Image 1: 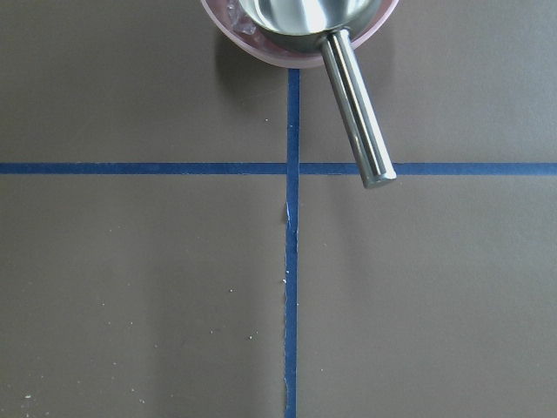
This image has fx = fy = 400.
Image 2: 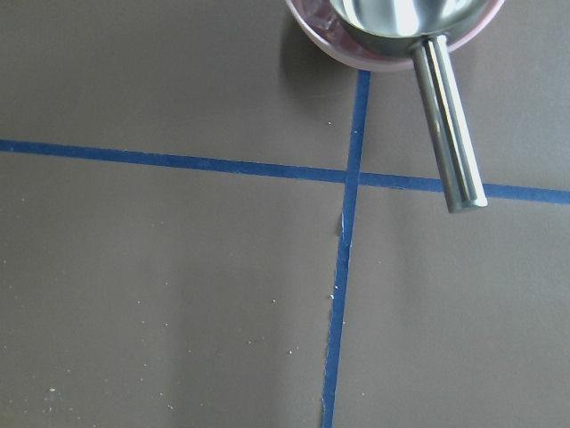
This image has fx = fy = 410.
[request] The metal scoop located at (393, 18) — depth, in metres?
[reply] Looks like 0.238m.
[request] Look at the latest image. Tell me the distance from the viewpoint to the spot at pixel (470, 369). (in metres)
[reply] It's about 0.318m away.
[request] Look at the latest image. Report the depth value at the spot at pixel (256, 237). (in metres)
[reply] Maybe 0.332m.
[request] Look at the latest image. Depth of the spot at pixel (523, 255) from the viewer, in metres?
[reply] It's about 0.315m away.
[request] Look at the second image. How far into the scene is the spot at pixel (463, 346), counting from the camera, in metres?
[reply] The spot at pixel (463, 346) sits about 0.319m away.
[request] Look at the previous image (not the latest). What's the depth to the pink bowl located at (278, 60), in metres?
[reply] About 0.285m from the camera.
